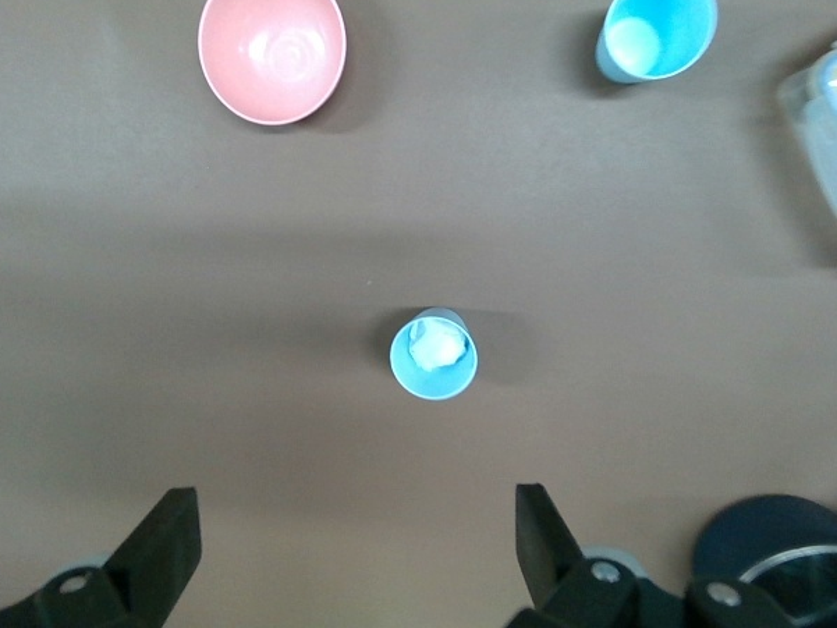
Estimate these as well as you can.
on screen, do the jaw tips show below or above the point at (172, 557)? above
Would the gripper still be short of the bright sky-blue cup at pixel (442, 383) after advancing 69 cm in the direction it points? no
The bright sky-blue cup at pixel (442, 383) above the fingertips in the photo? yes
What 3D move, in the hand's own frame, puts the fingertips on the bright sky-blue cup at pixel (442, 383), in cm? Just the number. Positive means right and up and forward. (5.9, -6.4, 34.4)
